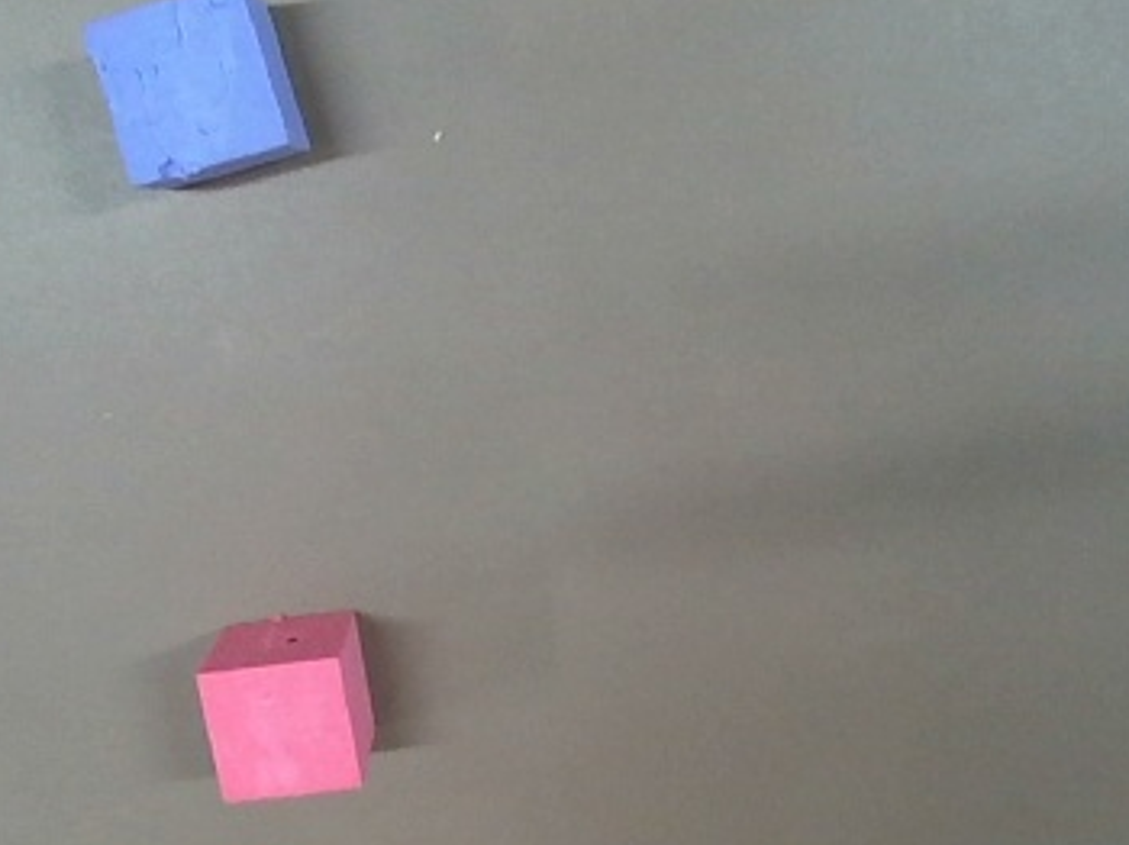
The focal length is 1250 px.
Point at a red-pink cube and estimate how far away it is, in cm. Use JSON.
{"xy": [285, 714], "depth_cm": 51.7}
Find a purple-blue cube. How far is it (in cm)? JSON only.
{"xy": [191, 85], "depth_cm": 45.1}
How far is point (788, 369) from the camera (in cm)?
53.6
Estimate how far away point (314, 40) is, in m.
0.50
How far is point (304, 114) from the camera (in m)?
0.51
